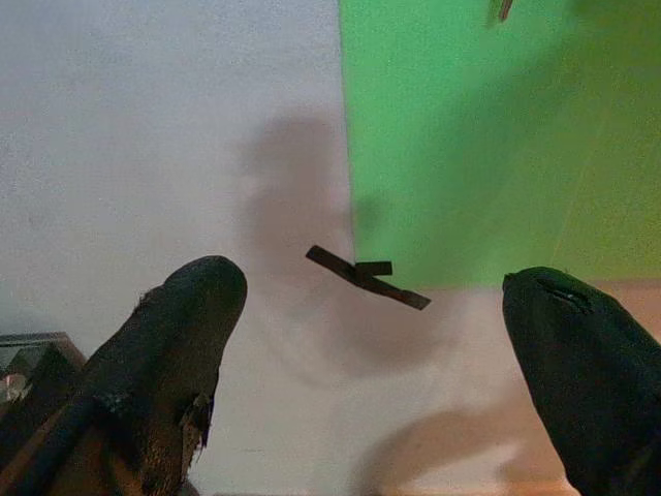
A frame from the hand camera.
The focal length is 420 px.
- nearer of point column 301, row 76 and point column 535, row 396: point column 535, row 396
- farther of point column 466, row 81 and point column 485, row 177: point column 485, row 177
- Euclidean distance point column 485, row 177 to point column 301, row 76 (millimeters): 144
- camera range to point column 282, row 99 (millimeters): 266
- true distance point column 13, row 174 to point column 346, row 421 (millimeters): 428
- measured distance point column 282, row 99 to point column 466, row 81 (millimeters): 114
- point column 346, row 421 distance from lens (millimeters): 526
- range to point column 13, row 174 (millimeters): 301
